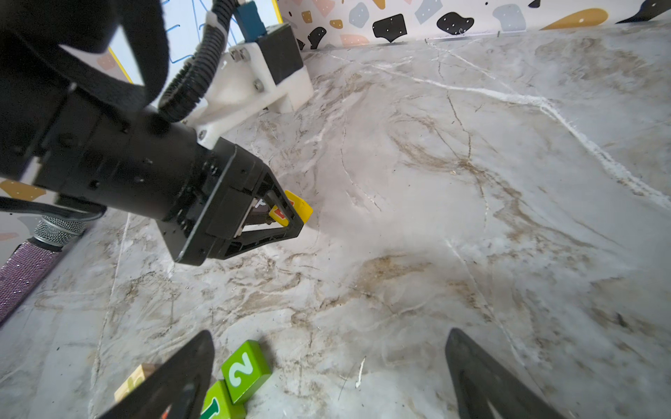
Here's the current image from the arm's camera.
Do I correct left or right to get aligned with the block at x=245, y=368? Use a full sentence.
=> Relative to the gripper, the block at x=245, y=368 is on the left.
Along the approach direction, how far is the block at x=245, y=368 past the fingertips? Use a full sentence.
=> Ignoring sideways offset, the block at x=245, y=368 is ahead of the fingertips along the gripper's pointing direction by 5cm.
